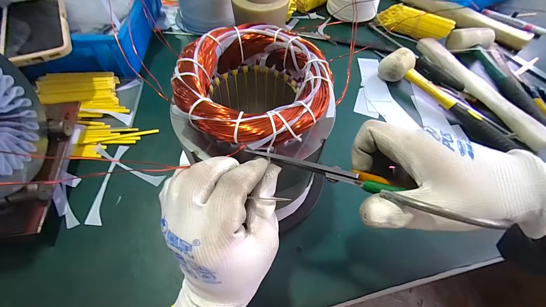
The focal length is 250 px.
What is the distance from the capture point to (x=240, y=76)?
0.270m

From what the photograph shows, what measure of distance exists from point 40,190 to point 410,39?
2.321 ft

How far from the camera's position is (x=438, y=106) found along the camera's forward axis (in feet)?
1.489

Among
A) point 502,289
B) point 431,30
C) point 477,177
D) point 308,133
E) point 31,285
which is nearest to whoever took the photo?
point 477,177

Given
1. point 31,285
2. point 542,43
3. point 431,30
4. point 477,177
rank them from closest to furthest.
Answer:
1. point 477,177
2. point 31,285
3. point 431,30
4. point 542,43

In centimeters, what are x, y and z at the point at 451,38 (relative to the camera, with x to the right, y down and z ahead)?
(38.3, -24.6, 53.2)

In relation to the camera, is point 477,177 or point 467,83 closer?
point 477,177

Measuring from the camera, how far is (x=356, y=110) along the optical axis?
1.464ft

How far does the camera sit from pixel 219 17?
56.0 centimetres

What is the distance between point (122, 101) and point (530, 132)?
26.22 inches

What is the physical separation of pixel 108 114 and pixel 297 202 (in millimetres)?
335

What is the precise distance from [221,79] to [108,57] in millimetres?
294

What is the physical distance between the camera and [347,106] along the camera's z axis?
1.475ft

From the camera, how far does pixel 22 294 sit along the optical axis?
27.7 centimetres

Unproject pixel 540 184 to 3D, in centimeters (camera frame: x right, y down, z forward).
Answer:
(16.6, 1.9, 15.4)

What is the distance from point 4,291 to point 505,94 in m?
0.818

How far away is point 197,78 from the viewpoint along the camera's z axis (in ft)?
0.686

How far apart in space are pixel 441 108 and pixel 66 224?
607mm

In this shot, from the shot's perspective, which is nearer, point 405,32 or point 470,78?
point 470,78

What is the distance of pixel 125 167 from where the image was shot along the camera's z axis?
0.362 meters

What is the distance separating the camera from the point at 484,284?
87.7 centimetres

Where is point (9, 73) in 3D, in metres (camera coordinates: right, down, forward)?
(-0.291, -0.088, 0.275)

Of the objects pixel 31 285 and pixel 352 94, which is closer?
pixel 31 285
